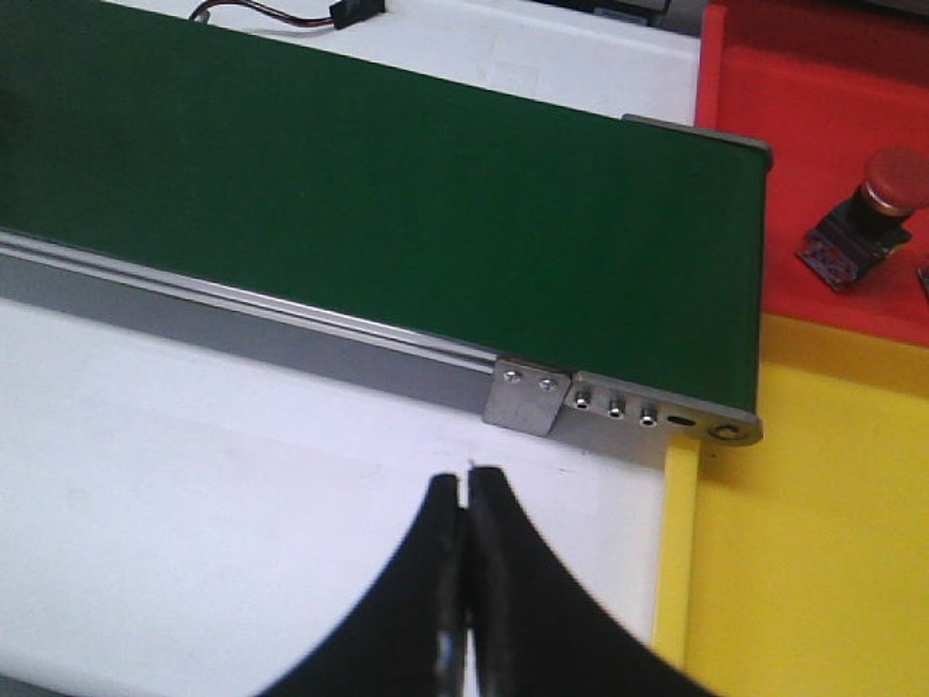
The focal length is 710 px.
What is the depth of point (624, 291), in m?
0.322
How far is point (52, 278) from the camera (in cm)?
38.8
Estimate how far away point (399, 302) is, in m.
0.312
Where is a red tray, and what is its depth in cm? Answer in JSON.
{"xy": [823, 80], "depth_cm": 49.7}
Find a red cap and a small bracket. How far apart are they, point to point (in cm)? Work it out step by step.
Red cap: pixel (894, 170), depth ≈ 35.6 cm
Small bracket: pixel (527, 391), depth ≈ 31.9 cm
Gap in the image plane ≈ 21.3 cm
Depth gap = 35.6 - 31.9 = 3.7 cm
Total distance = √(gap in the image plane² + depth gap²) = √(21.3² + 3.7²) = 21.6 cm
